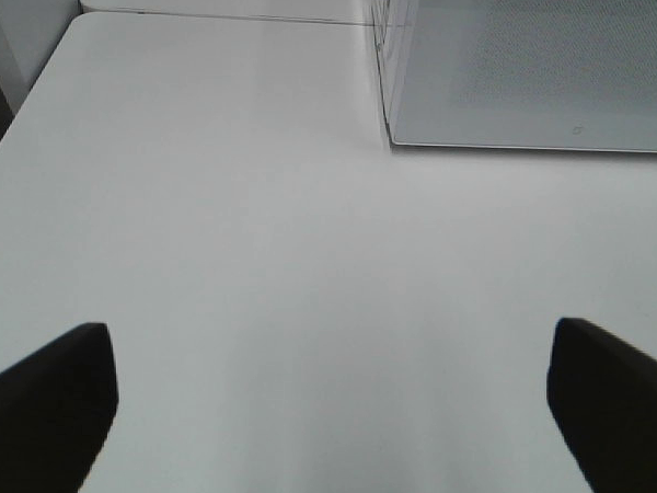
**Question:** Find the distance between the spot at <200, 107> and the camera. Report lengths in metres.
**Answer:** 0.581 m

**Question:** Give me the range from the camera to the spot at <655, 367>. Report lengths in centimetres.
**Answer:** 9.6 cm

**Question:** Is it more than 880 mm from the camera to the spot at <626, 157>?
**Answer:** nope

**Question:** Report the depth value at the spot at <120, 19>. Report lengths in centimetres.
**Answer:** 68.8 cm

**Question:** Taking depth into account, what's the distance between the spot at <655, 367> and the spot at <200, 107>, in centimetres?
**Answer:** 55.0 cm

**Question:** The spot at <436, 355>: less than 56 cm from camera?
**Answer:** yep

